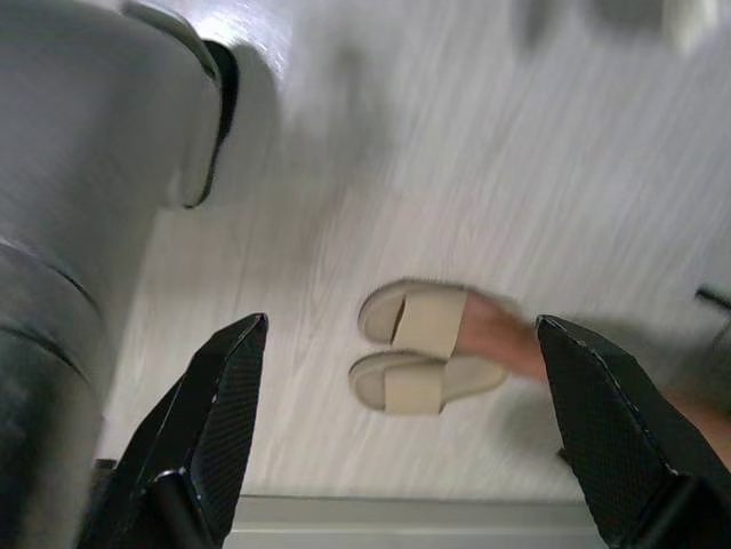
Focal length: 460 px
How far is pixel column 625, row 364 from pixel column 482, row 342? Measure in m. Approximately 0.552 m.
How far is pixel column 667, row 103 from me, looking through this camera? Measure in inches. 22.4 in, roughly.
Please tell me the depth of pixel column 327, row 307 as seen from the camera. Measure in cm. That's 60.8 cm.
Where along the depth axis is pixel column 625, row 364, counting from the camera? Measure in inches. 3.3 in.
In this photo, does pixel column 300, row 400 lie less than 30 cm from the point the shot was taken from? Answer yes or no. No.
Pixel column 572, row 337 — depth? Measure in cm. Looks like 9.7 cm.
